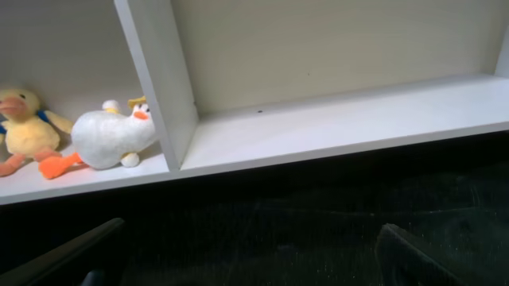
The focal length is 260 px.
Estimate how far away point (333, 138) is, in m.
0.334
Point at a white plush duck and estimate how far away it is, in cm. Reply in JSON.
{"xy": [112, 135], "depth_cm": 33.5}
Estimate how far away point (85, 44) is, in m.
0.411
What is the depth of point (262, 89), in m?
0.473
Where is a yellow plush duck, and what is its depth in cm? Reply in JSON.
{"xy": [27, 131], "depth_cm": 39.0}
